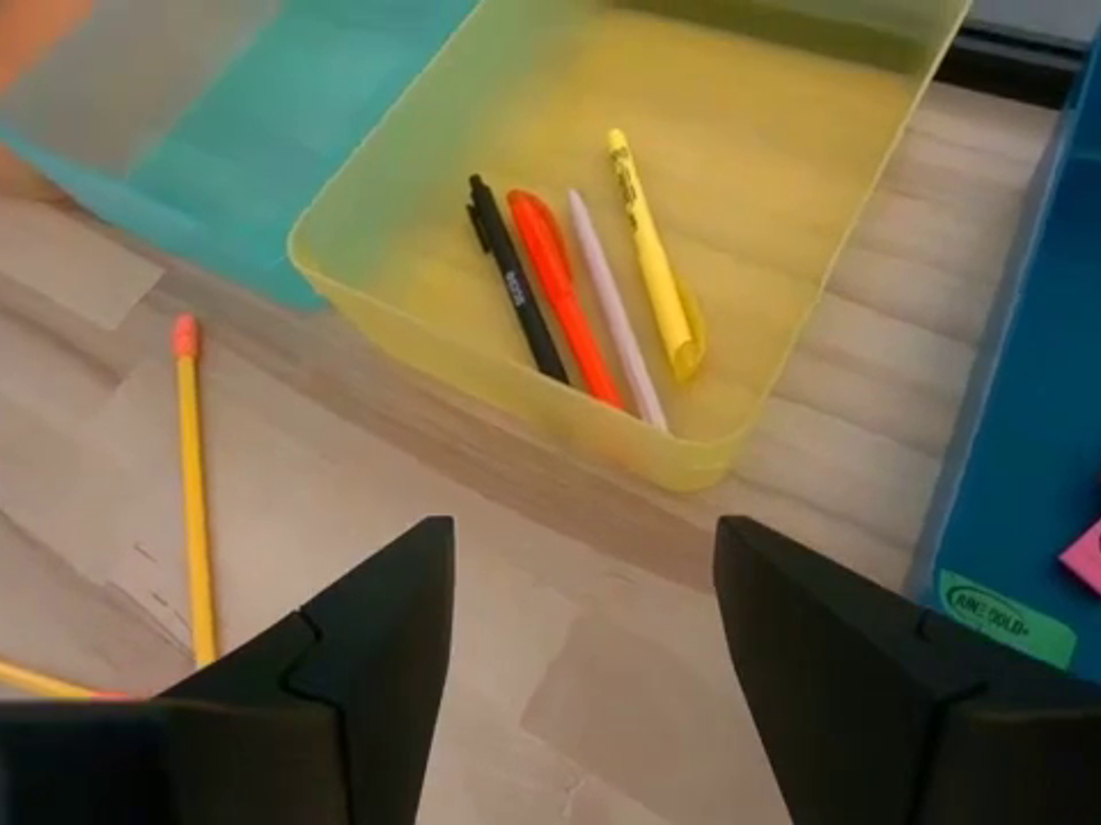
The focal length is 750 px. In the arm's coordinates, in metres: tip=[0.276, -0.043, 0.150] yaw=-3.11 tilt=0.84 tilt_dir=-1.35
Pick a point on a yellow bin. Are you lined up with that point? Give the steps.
Yellow bin: pixel (808, 138)
Where the gripper would land if lowered vertically: (662, 682)
Error right in the picture ≈ 0.087 m
Error up in the picture ≈ 0.239 m
Picture right, in the arm's axes = (cos(yaw), sin(yaw)) = (cos(-3.11), sin(-3.11)) = (-1.000, -0.032)
Picture up, in the arm's axes = (-sin(yaw), cos(yaw)) = (0.032, -1.000)
Move = error right · picture right + error up · picture up = 0.087 · (-1.000, -0.032) + 0.239 · (0.032, -1.000) = (-0.079, -0.242) m
New position = tip + move = (0.276, -0.043) + (-0.079, -0.242) = (0.197, -0.285) m
Length of the move = √((-0.079)² + (-0.242)²) = 0.255 m
Lined up (within 0.02 m)? 0.255 ≥ 0.02, so no
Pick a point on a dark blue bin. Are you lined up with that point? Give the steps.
Dark blue bin: pixel (1083, 367)
Where the gripper would land if lowered vertically: (662, 682)
Error right in the picture ≈ 0.165 m
Error up in the picture ≈ 0.108 m
Picture right, in the arm's axes = (cos(yaw), sin(yaw)) = (cos(-3.11), sin(-3.11)) = (-1.000, -0.032)
Picture up, in the arm's axes = (-sin(yaw), cos(yaw)) = (0.032, -1.000)
Move = error right · picture right + error up · picture up = 0.165 · (-1.000, -0.032) + 0.108 · (0.032, -1.000) = (-0.162, -0.113) m
New position = tip + move = (0.276, -0.043) + (-0.162, -0.113) = (0.114, -0.156) m
Length of the move = √((-0.162)² + (-0.113)²) = 0.198 m
Lined up (within 0.02 m)? 0.198 ≥ 0.02, so no
